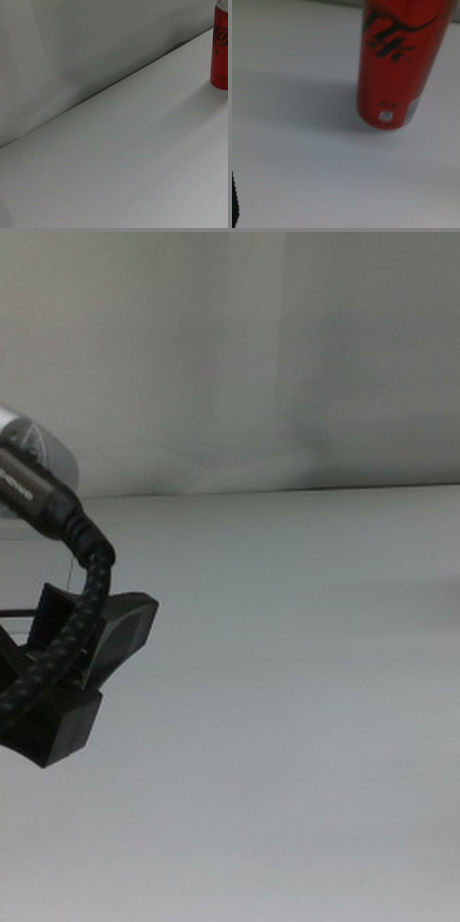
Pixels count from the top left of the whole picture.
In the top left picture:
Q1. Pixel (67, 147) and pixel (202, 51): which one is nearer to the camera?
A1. Pixel (67, 147) is nearer the lens.

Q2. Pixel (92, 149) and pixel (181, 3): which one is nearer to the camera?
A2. Pixel (92, 149) is nearer the lens.

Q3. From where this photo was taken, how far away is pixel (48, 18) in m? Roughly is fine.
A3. Approximately 0.45 m.

